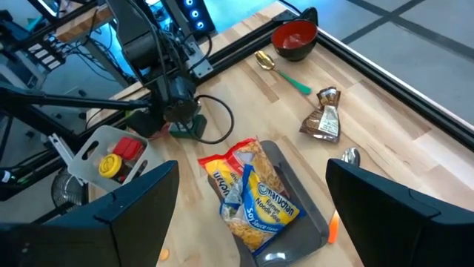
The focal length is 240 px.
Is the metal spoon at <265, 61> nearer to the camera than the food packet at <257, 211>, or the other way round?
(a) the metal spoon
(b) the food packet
b
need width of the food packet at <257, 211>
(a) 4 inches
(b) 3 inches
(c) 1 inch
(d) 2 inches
a
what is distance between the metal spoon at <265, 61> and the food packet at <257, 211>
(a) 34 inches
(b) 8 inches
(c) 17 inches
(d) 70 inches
c
